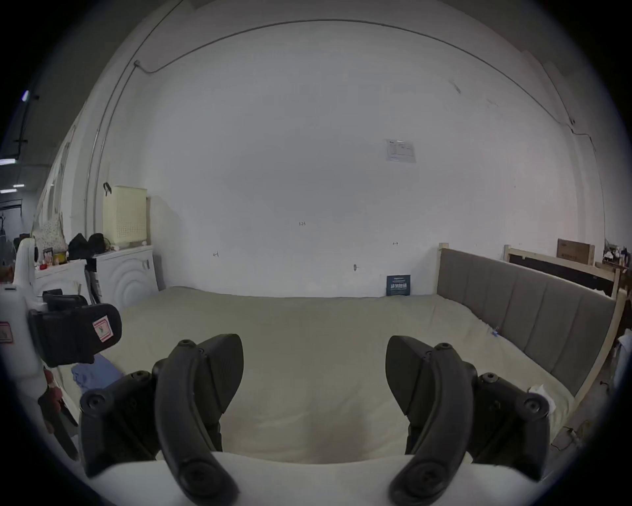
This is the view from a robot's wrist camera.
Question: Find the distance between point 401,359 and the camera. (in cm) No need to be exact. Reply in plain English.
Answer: The distance from the camera to point 401,359 is 9 cm.

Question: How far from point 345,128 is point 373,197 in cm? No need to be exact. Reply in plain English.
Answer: The segment joining point 373,197 and point 345,128 has a length of 51 cm.

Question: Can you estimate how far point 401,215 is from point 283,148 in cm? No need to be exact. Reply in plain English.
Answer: A straight line from point 283,148 to point 401,215 would be 90 cm long.

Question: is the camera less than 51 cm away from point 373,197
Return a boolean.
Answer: False

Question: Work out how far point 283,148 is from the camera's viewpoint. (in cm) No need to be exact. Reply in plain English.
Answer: In this image, the depth of point 283,148 is roughly 110 cm.

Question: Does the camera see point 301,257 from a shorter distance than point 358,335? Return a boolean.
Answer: False

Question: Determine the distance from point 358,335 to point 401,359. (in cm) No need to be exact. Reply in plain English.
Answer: As the crow flies, point 358,335 to point 401,359 is 69 cm.

